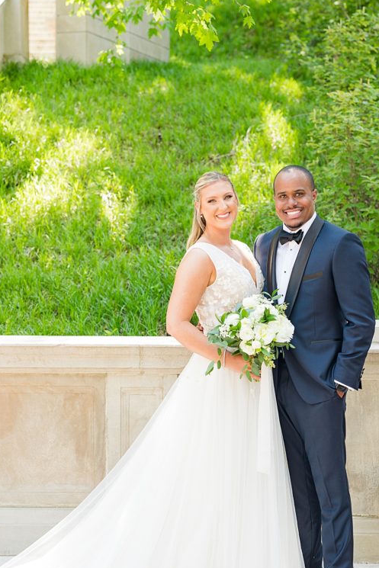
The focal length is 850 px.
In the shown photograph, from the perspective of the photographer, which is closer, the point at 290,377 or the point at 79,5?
the point at 290,377

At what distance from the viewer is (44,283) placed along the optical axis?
21.9ft

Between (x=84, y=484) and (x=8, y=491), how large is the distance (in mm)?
456

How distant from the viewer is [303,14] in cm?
1345

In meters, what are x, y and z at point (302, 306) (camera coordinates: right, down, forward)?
(0.56, 0.11, 4.23)

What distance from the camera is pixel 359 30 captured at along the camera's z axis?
11425 mm

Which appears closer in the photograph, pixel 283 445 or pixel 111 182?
pixel 283 445

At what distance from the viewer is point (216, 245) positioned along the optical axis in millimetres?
4435

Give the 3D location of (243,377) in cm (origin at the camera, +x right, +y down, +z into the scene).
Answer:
(27, 47, 431)

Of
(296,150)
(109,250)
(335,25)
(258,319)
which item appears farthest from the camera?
(335,25)

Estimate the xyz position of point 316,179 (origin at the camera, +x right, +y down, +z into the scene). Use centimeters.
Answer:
(114, -93, 763)

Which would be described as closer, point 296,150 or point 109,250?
point 109,250

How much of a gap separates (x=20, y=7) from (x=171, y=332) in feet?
29.4

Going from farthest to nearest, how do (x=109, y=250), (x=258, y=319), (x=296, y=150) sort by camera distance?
1. (x=296, y=150)
2. (x=109, y=250)
3. (x=258, y=319)

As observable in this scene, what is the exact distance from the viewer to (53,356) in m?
4.97

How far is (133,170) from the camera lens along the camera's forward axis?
868 cm

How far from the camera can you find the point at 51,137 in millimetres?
9396

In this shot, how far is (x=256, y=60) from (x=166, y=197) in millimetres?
6487

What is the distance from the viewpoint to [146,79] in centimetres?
1181

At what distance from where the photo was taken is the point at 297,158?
28.8ft

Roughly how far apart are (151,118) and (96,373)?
5.67 metres

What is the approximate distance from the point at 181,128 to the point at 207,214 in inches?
222

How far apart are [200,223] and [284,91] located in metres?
7.22
